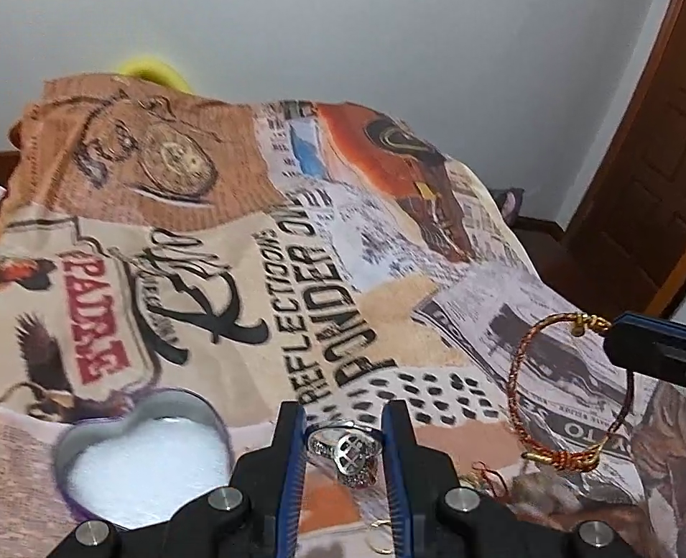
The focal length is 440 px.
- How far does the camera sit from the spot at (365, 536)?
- 19 cm
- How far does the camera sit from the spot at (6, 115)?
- 108 cm
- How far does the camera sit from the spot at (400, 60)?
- 145 cm
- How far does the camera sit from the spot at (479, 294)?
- 44 cm
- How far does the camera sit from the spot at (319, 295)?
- 37 cm
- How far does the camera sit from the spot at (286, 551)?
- 7 cm
